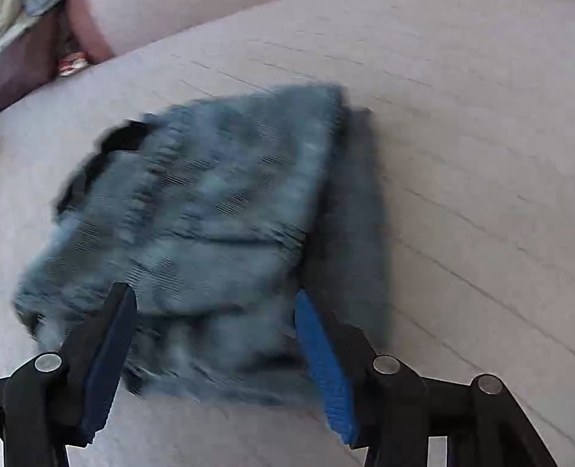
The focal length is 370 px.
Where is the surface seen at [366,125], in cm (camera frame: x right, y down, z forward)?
(5.7, -7.3, 24.8)

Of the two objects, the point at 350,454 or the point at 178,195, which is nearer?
the point at 350,454

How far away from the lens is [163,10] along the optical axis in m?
0.553

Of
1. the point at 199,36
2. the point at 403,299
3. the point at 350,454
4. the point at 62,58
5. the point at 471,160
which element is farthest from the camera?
the point at 62,58

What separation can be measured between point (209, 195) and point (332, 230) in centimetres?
7.0

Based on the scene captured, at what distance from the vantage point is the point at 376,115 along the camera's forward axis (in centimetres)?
27.8

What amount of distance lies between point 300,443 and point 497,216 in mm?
162

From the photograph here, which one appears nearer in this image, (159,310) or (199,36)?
(159,310)

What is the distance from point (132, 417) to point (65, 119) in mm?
490

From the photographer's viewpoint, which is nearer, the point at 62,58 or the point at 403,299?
the point at 403,299

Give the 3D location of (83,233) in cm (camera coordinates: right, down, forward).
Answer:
(-11.7, 0.2, 19.2)

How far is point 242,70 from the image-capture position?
0.389 meters

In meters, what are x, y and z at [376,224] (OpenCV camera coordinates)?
(0.049, -0.004, 0.201)

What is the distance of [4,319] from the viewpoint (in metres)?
0.265

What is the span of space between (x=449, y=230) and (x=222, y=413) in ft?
0.526

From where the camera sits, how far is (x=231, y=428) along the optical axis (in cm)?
17.5

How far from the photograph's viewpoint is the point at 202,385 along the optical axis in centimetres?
16.1

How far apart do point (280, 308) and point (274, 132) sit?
112 mm

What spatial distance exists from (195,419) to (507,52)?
14.89 inches

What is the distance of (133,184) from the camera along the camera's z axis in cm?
21.1

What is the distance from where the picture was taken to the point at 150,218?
0.655ft

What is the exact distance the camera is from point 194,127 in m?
0.236

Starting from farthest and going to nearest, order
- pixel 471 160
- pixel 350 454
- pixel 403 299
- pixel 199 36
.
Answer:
pixel 199 36
pixel 471 160
pixel 403 299
pixel 350 454
